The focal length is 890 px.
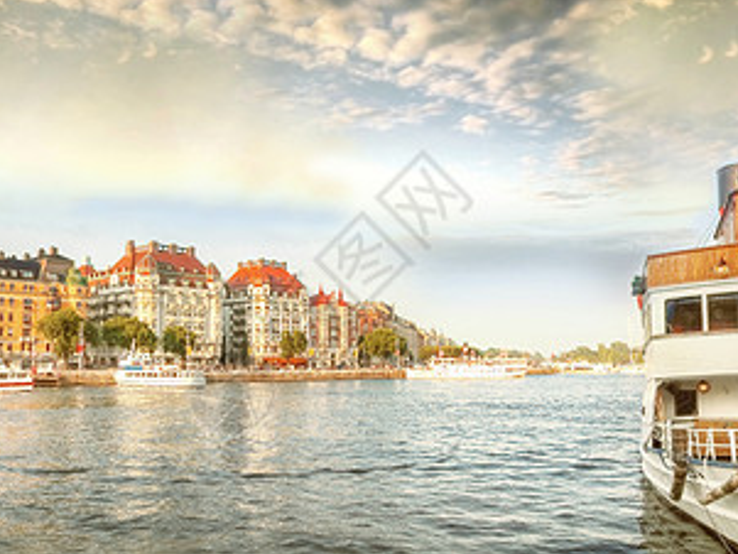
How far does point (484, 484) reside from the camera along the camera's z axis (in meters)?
28.5

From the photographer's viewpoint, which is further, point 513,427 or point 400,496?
point 513,427

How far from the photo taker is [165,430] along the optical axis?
49.8 m

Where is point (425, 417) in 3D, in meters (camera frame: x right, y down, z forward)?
(3.96, 10.28, 64.80)

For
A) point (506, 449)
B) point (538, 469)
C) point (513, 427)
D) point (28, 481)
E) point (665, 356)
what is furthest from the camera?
point (513, 427)

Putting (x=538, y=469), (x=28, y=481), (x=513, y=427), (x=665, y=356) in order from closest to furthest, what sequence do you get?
(x=665, y=356), (x=28, y=481), (x=538, y=469), (x=513, y=427)

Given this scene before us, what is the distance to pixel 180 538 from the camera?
19130mm

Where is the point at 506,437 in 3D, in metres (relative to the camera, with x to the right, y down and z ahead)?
(7.21, 8.61, 47.80)

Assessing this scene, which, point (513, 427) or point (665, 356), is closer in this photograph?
point (665, 356)

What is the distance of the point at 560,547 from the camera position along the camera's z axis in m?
18.7

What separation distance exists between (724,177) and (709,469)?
11180 mm

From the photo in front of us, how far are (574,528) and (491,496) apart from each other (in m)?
5.24

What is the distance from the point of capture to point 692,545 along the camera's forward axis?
18.3 metres

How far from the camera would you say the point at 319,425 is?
56.0m

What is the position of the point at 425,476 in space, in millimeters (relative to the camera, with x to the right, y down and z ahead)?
(1854, 6810, 30293)

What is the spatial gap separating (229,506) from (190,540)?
4.68 metres

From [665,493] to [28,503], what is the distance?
16.0 meters

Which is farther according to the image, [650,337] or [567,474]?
[567,474]

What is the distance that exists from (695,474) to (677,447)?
7.66 ft

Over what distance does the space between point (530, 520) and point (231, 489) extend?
31.4 ft

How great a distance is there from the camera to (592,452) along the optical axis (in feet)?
130

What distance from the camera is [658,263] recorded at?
18760 millimetres

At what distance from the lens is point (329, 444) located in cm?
4255
